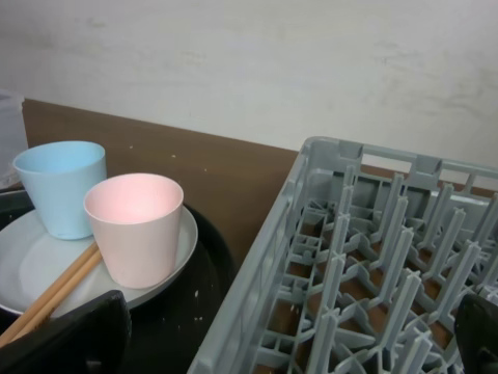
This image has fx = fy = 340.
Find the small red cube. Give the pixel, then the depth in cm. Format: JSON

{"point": null, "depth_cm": null}

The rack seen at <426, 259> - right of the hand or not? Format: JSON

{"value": true}

